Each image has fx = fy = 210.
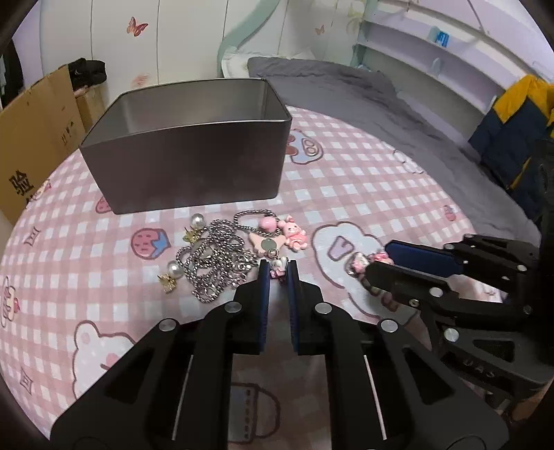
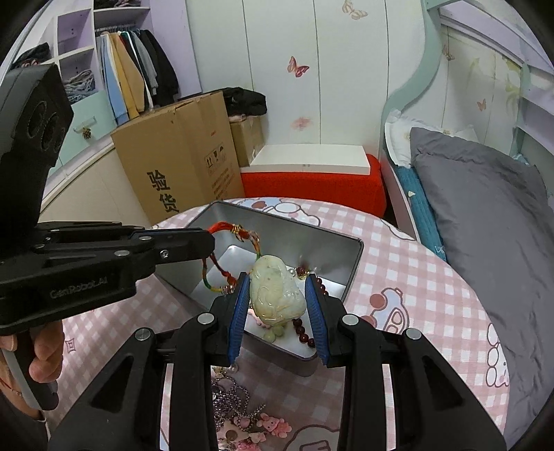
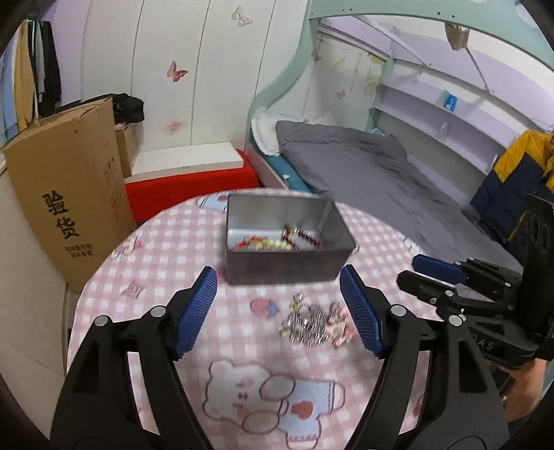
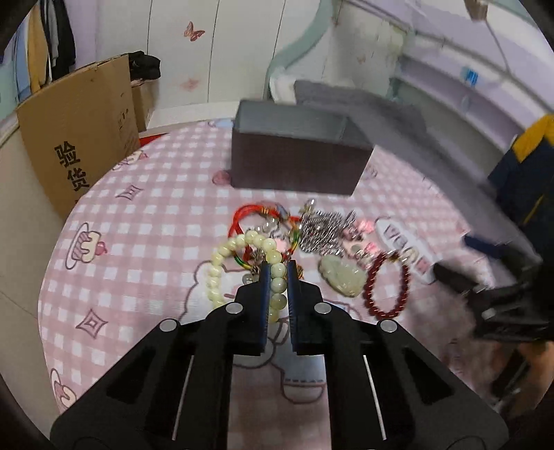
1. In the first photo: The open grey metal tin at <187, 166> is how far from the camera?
Approximately 0.122 meters
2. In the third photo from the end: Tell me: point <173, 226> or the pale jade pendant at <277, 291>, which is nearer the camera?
The pale jade pendant at <277, 291>
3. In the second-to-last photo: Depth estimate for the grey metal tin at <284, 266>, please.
Approximately 0.222 meters
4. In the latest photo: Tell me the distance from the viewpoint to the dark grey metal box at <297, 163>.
Approximately 0.202 meters
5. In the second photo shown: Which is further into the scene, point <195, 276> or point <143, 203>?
Point <143, 203>
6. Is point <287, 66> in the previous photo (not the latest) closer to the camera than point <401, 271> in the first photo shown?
No
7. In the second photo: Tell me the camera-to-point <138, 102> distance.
Approximately 0.778 meters
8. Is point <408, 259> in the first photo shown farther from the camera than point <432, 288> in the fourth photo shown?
No
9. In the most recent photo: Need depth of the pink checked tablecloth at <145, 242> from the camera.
Approximately 0.157 meters
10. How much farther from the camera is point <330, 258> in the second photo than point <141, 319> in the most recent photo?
0.058 meters
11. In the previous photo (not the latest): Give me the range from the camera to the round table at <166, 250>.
Approximately 0.251 meters
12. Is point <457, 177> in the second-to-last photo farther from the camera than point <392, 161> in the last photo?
Yes
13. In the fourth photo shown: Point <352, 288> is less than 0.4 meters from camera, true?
Yes
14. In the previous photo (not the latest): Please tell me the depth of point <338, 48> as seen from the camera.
Approximately 1.175 meters
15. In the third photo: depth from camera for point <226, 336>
Approximately 0.184 meters
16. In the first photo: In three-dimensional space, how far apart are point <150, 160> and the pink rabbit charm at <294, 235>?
Approximately 0.107 meters
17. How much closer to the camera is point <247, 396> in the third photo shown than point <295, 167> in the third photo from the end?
0.924 meters
